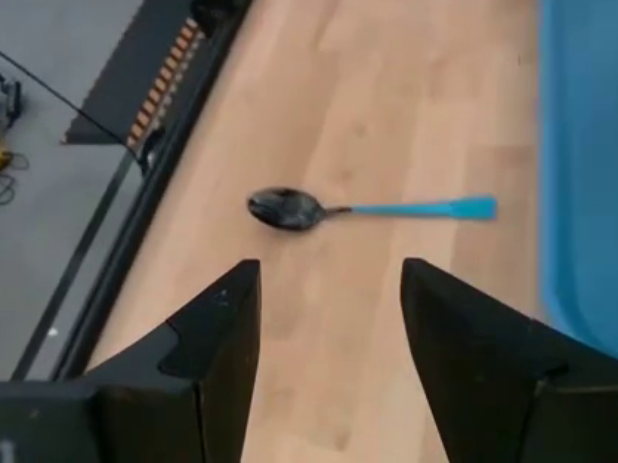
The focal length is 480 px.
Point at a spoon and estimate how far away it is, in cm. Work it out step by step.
Pixel: (286, 207)
Edges: (249, 209), (496, 209)
Size in the image = 496 - 249 = 247 px
Physical size ≈ 19.8 cm
Distance from the camera = focal length * physical size / size in the image = 480 * 19.8 / 247 = 38.5 cm
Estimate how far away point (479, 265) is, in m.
0.344
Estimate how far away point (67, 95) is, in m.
2.295
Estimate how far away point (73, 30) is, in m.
2.609
